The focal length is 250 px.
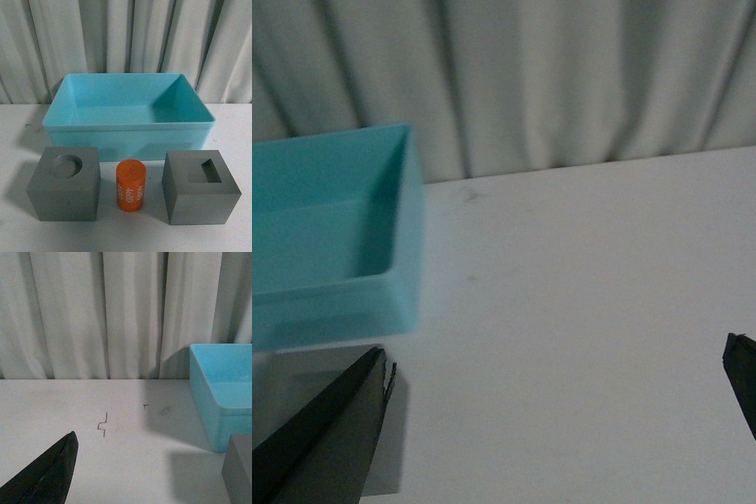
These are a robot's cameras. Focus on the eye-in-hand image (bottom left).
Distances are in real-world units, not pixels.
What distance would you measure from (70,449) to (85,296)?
461 mm

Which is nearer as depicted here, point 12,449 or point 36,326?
point 12,449

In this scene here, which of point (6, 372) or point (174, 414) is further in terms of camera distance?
point (6, 372)

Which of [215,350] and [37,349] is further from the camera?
[37,349]

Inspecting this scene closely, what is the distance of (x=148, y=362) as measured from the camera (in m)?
0.59

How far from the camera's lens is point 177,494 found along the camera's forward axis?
13.58 inches

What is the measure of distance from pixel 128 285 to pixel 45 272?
0.505 feet

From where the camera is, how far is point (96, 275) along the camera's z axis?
491 mm

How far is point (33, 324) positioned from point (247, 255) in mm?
461

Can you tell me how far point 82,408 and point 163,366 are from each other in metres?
0.21

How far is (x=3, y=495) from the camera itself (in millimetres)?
69

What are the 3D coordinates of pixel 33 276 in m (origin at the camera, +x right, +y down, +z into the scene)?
(-0.177, -0.197, 0.506)

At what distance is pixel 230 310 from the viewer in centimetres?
52.7

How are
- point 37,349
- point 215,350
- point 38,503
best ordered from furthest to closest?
point 37,349, point 215,350, point 38,503

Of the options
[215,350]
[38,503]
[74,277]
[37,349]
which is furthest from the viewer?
[37,349]

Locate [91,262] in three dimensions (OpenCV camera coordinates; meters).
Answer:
(-0.064, -0.216, 0.478)

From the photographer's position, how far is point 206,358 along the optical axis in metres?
0.55

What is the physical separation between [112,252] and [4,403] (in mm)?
378

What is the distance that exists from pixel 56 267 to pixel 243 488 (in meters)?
0.47

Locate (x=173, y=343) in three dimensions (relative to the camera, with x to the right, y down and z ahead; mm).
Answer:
(106, -77, 552)

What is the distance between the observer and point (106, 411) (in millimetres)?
520

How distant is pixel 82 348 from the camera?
1.889 ft

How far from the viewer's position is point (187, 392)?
0.56 m
